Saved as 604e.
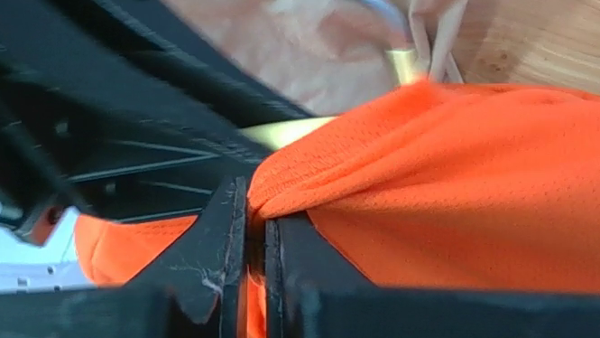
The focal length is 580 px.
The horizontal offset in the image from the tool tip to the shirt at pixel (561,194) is 6.0 cm right.
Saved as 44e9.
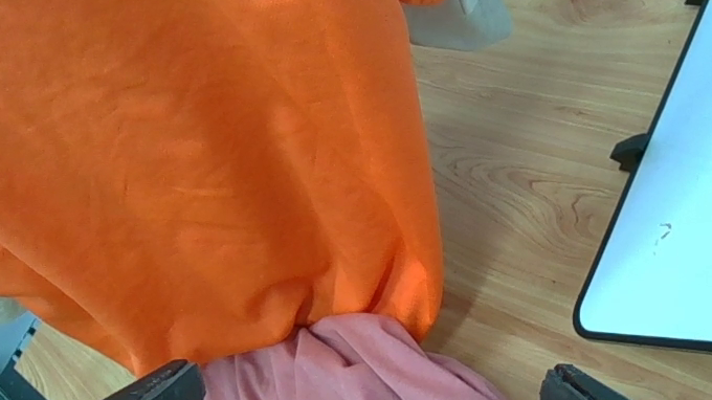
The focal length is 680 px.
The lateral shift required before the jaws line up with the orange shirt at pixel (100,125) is 13.2 cm left.
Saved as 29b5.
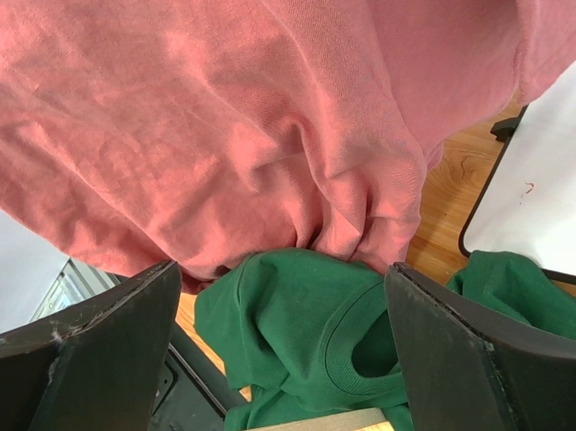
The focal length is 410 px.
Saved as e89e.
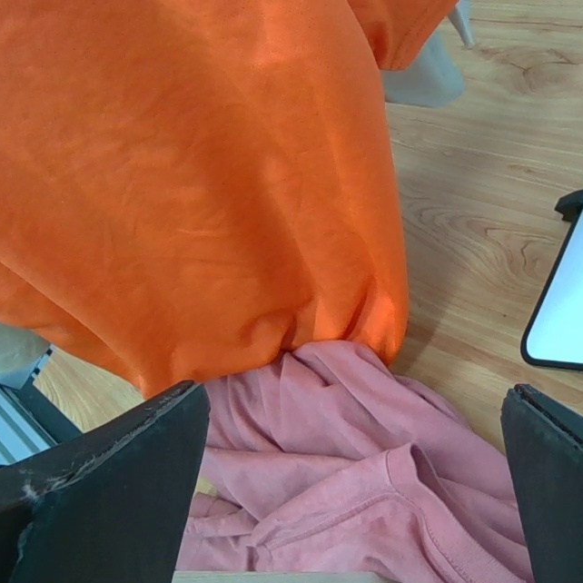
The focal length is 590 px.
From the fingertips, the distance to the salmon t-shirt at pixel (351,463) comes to 27.3 cm.
